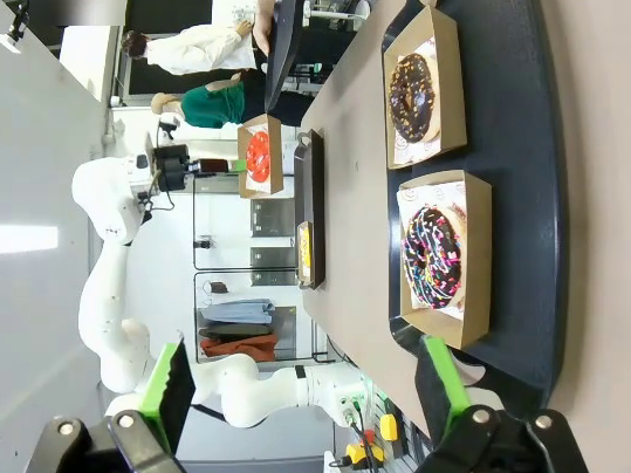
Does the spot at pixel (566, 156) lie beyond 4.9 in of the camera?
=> Yes
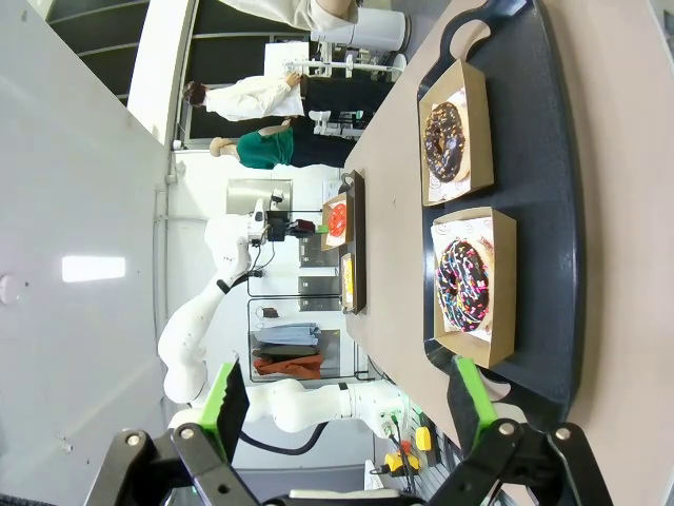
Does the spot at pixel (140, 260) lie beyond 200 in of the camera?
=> No
